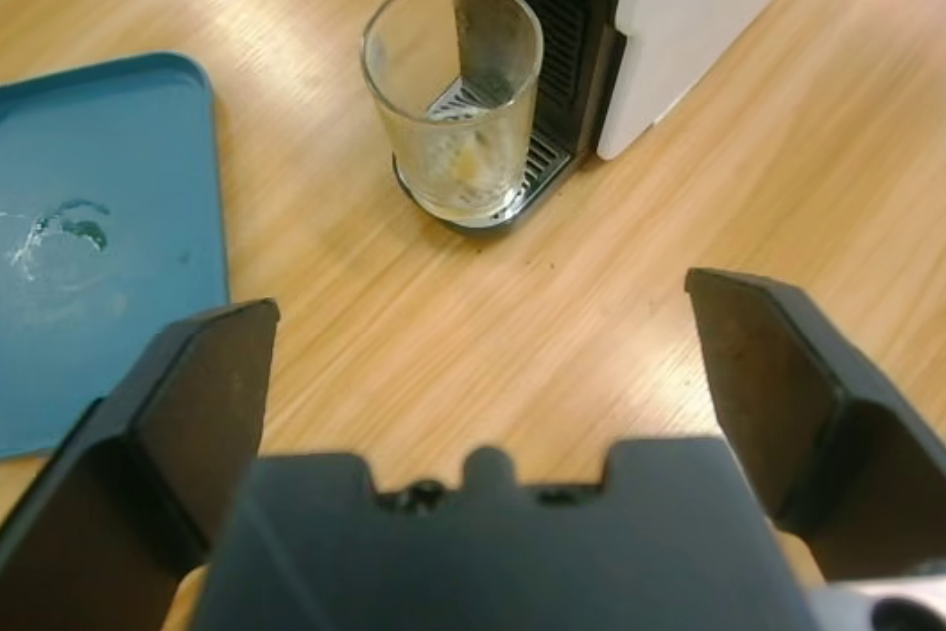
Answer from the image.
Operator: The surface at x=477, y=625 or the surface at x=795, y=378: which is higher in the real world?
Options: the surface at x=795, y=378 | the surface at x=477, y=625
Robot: the surface at x=477, y=625
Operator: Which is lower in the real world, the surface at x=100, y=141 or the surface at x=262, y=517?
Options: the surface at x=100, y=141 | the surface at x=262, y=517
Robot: the surface at x=100, y=141
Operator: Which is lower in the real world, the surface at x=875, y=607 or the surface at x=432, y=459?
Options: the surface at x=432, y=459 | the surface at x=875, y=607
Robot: the surface at x=432, y=459
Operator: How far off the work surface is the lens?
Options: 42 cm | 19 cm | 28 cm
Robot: 28 cm
